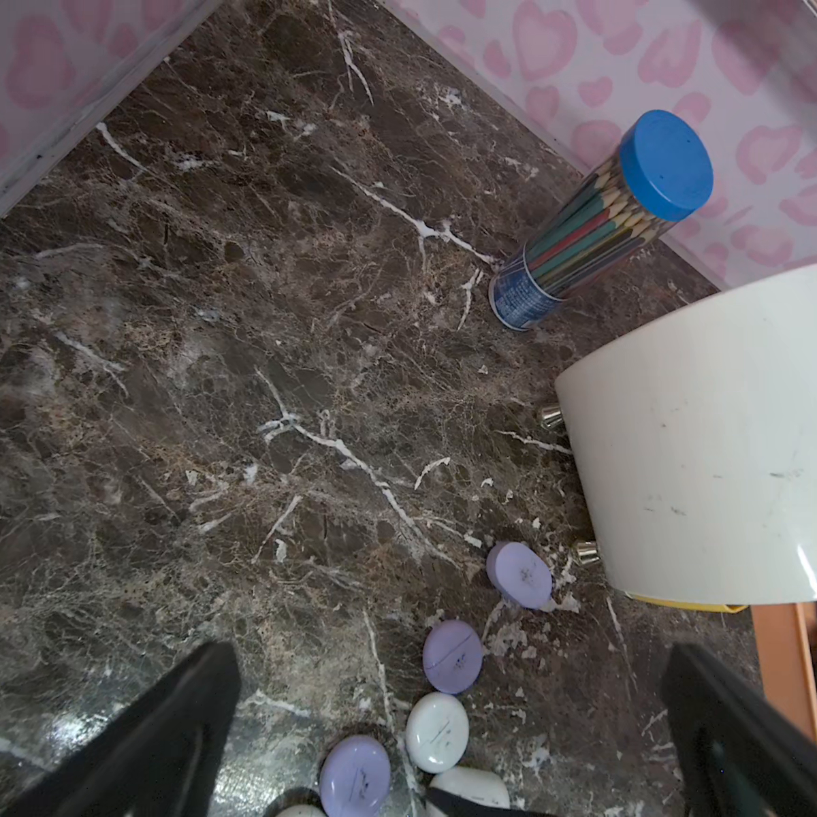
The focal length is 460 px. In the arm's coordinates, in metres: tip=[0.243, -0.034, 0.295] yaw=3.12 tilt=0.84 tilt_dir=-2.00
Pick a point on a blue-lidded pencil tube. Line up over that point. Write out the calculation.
Blue-lidded pencil tube: at (653, 182)
Going straight down, the gripper lands at: (302, 583)
Gap right in the image ≈ 0.169 m
Gap up in the image ≈ 0.227 m
Image right, in the arm's axes = (cos(yaw), sin(yaw)) = (cos(3.12), sin(3.12)) = (-1.000, 0.022)
Image up, in the arm's axes = (-sin(yaw), cos(yaw)) = (-0.022, -1.000)
Move = gap right × image right + gap up × image up = 0.169 × (-1.000, 0.022) + 0.227 × (-0.022, -1.000) = (-0.174, -0.223) m
Target = tip + move = (0.243, -0.034) + (-0.174, -0.223) = (0.069, -0.257) m
Distance to move = √((-0.174)² + (-0.223)²) = 0.283 m
Lined up before moving (within 0.02 m)? 0.283 ≥ 0.02, so no
